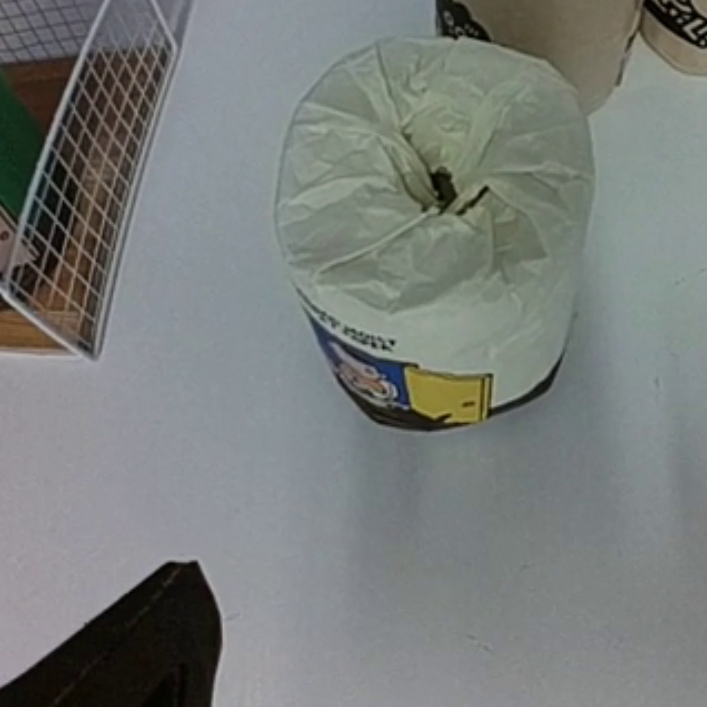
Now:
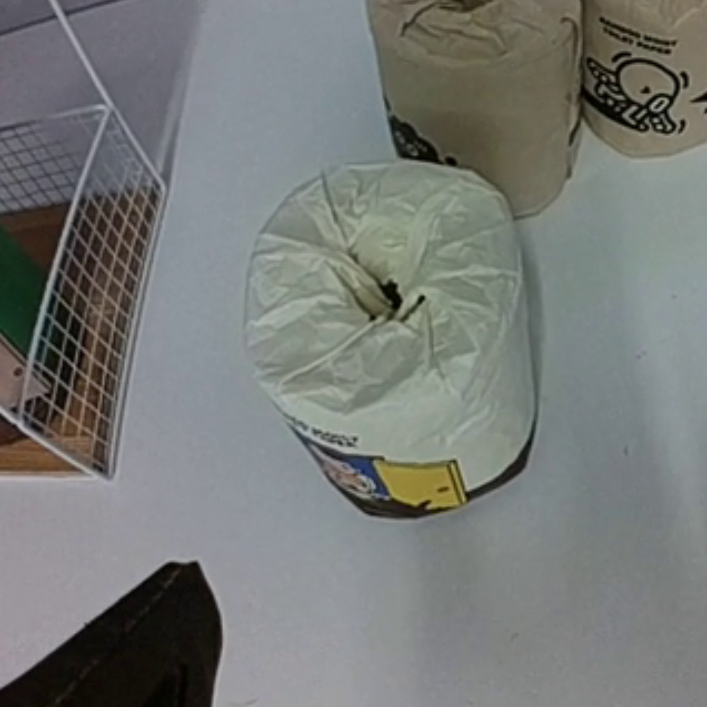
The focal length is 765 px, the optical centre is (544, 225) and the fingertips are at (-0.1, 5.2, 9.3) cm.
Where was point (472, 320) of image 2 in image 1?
[544, 222]
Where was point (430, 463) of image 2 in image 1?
[465, 375]
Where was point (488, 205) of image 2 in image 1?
[562, 99]
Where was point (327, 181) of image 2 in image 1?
[382, 52]
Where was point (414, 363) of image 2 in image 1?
[475, 263]
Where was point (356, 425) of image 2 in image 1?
[398, 327]
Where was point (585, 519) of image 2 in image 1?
[607, 449]
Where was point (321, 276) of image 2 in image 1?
[369, 156]
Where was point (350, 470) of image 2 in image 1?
[373, 374]
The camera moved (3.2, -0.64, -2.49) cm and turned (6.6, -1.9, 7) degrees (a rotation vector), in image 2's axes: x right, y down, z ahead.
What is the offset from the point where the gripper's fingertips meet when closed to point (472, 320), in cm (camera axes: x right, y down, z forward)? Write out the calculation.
Match in image 1: (544, 222)
Lens distortion: small
Without the rotation = (544, 222) rotated by (-6.6, 1.9, -7) degrees = (574, 309)
Parallax in x = 574 - 472 = 102 px
Pixels from centre = 574 - 544 = 30 px
Depth = (focal length * move right - pixels from centre * move ahead) / parallax = (765 * 3.2 - 30 * (-2.49)) / 102 = (2448 - (-74.7)) / 102 = 2522.7 / 102 = 24.7 cm
Right of the camera = (x - centre x) * depth / focal length = (472 - 544) * 24.7 / 765 = -2.3 cm
Down from the camera = (y - centre y) * depth / focal length = (320 - 225) * 24.7 / 765 = 3.1 cm
Offset = (right, down, depth) - fingertips = (-2.3, 3.1, 24.7) - (-0.1, 5.2, 9.3) = (-2.2, -2.1, 15.4) cm
Between the fingers? no
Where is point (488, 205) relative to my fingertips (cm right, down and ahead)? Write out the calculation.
Match in image 1: (562, 99)
Lens distortion: small
Without the rotation = (562, 99) rotated by (-6.6, 1.9, -7) degrees = (577, 185)
Parallax in x = 577 - 488 = 89 px
Pixels from centre = 577 - 544 = 33 px
Depth = (focal length * move right - pixels from centre * move ahead) / parallax = (765 * 3.2 - 33 * (-2.49)) / 89 = (2448 - (-82.17)) / 89 = 2530.17 / 89 = 28.4 cm
Right of the camera = (x - centre x) * depth / focal length = (488 - 544) * 28.4 / 765 = -2.1 cm
Down from the camera = (y - centre y) * depth / focal length = (205 - 225) * 28.4 / 765 = -0.7 cm
Offset = (right, down, depth) - fingertips = (-2.1, -0.7, 28.4) - (-0.1, 5.2, 9.3) = (-2.0, -5.9, 19.1) cm
Between the fingers? no
